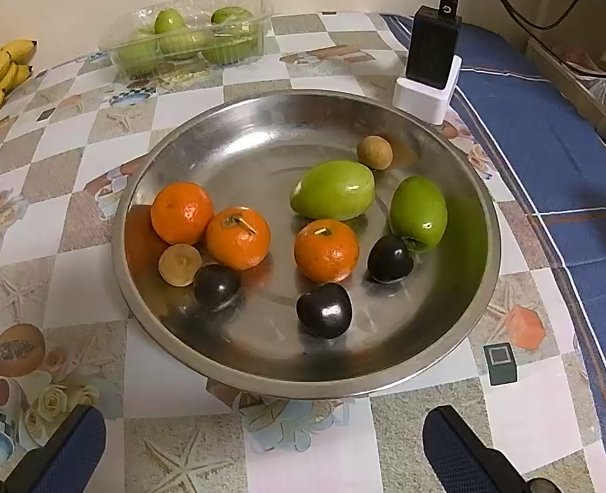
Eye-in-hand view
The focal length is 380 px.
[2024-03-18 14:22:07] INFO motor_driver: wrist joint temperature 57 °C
Q1. farther from camera: the tablecloth at [313, 469] or the packed green fruit at [190, 37]?
A1. As for the tablecloth at [313, 469] and the packed green fruit at [190, 37], the farther away is the packed green fruit.

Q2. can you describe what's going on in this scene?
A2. a shiny metal bowl sits on a patterned tablecloth with small oranges, green fruits, dark cherries and a couple of small tan round fruits in it. behind it there's a clear plastic pack of green fruit, some bananas at the left edge, and a black and white plug-like device near the back right. two dark gripper fingers show at the bottom of the view.

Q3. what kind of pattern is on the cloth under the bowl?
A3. checkered squares with starfish, shells and flowers

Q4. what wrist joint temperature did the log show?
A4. 57 °C

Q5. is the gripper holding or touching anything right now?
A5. no, the gripper is open and isn't holding anything.

